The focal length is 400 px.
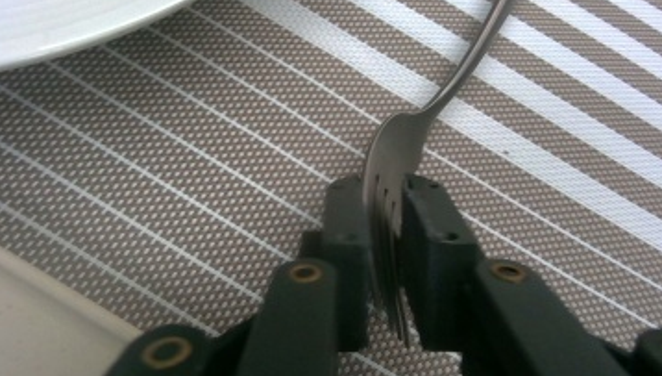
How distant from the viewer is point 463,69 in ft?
0.435

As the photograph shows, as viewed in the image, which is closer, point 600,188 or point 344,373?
point 344,373

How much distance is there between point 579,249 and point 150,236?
0.125 metres

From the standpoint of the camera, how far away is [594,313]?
117 mm

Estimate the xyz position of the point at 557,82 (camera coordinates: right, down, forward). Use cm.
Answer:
(8.1, -3.8, 13.9)

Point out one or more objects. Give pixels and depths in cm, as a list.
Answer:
- metal fork (435, 104): 12.6 cm
- striped placemat (183, 150): 11.3 cm

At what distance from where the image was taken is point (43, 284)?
0.094 m

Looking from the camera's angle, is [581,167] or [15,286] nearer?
[15,286]

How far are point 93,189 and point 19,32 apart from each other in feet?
0.131

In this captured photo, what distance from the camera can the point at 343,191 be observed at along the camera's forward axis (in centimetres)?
9.0

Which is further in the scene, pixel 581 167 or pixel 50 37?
pixel 581 167

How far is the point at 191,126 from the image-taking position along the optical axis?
0.115 meters

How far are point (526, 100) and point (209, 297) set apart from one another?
117 mm

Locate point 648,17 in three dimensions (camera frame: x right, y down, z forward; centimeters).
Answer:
(12.8, -6.8, 15.5)

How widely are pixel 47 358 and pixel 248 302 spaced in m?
0.045

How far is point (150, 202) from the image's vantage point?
0.352ft

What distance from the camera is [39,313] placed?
0.306 feet

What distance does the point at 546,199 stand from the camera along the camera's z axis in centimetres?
12.5
